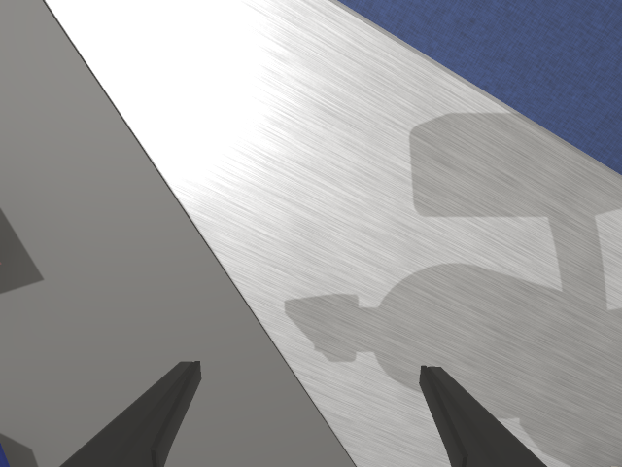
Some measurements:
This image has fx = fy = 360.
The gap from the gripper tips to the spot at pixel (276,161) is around 3.2 inches.
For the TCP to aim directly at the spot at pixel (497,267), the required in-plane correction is 3.2 inches to the right and 0.4 inches up.
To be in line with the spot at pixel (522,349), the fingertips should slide 4.0 inches to the right.
